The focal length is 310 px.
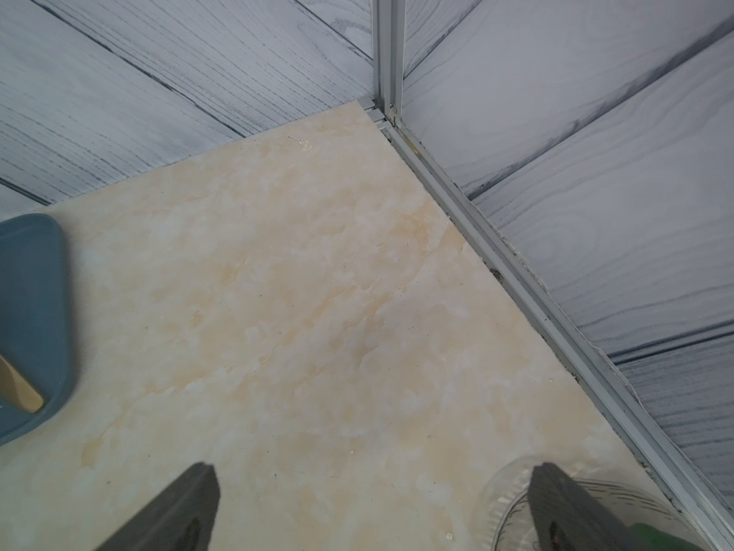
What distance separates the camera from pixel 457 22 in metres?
0.31

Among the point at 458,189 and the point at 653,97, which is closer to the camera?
the point at 653,97

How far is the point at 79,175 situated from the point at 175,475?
35.2 cm

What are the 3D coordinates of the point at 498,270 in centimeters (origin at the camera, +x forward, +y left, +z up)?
(31.5, -13.8, 0.4)

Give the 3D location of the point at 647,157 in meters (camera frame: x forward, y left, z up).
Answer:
(0.208, -0.197, 0.077)

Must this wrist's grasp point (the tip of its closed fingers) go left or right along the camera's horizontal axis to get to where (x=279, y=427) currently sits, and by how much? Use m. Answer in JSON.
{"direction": "left", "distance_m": 0.072}

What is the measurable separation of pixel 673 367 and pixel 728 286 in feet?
0.26

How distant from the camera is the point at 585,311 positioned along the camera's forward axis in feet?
0.96

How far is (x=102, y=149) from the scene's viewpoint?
0.38 meters

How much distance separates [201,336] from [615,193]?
360 millimetres

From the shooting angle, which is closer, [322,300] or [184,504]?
[184,504]

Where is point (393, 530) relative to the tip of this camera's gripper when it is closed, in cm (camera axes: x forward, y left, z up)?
(10.6, -1.3, -10.4)

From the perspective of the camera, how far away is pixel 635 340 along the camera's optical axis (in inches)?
10.21

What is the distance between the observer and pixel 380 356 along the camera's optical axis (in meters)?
0.26

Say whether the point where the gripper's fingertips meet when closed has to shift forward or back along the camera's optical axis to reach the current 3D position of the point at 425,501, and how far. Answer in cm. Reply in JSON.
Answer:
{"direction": "forward", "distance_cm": 11.3}

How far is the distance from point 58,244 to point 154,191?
0.10 metres

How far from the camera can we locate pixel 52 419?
24.9cm

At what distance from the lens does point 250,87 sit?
1.306 feet

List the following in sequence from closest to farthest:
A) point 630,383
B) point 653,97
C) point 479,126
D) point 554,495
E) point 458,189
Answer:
1. point 554,495
2. point 653,97
3. point 630,383
4. point 479,126
5. point 458,189

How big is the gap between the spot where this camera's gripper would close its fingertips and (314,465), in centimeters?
15.4

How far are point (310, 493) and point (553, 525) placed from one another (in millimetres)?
182

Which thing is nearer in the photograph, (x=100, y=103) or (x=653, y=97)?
(x=653, y=97)

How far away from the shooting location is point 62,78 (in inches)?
12.87

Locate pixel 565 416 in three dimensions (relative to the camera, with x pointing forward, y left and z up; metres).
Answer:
(0.224, -0.152, -0.100)

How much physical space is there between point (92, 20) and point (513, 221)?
17.74 inches

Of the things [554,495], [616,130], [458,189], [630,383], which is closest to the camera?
[554,495]

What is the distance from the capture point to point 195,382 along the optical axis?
0.26 m
